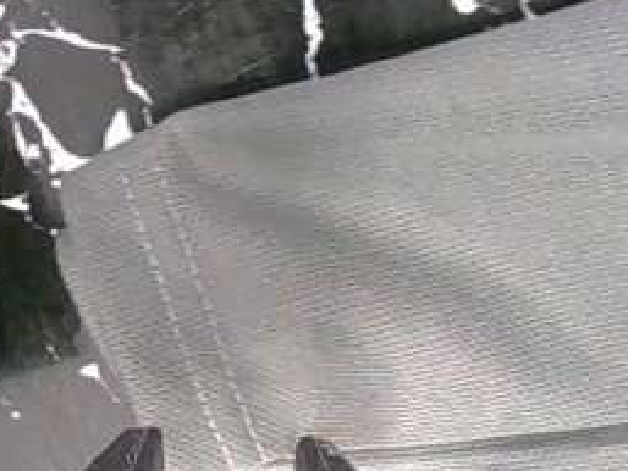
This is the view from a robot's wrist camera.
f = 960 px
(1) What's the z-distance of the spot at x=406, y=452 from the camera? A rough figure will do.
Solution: 18 centimetres
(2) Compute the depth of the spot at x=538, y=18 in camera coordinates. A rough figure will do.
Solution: 16 centimetres
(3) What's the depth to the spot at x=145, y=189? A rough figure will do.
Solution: 17 centimetres
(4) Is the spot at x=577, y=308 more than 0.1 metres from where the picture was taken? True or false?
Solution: True
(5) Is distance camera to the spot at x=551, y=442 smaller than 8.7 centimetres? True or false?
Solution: False
